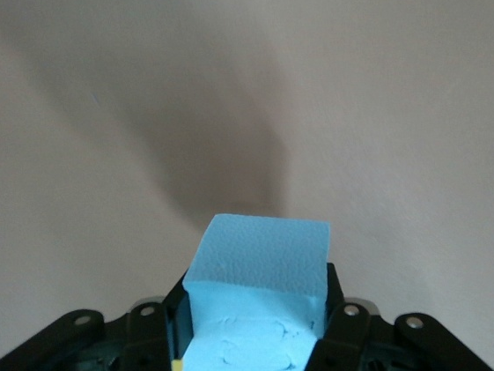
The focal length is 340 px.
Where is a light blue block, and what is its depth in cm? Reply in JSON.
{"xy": [255, 283], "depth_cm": 12.8}
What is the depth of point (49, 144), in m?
0.215
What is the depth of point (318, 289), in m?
0.126
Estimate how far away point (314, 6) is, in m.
0.196
